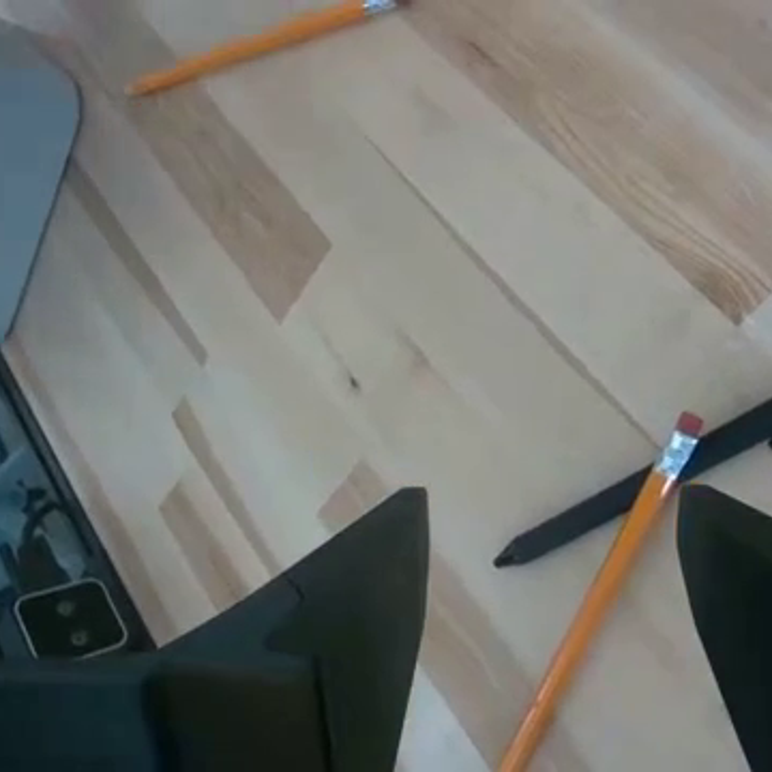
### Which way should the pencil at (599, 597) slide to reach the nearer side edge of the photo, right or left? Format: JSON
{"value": "right"}

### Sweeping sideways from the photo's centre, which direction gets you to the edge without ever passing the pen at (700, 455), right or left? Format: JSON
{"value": "left"}

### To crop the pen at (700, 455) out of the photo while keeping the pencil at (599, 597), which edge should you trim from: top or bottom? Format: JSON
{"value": "top"}

